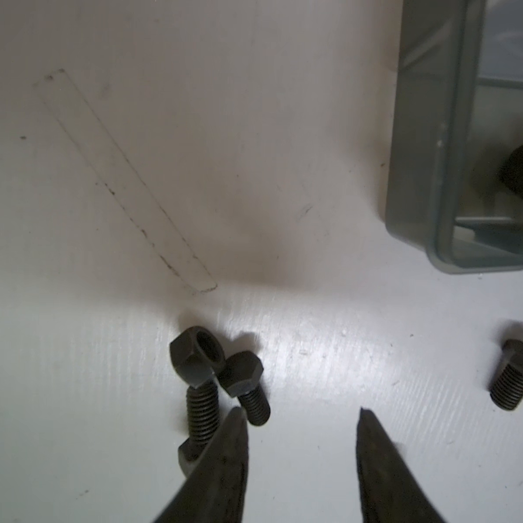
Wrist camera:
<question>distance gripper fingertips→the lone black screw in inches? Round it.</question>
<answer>5</answer>
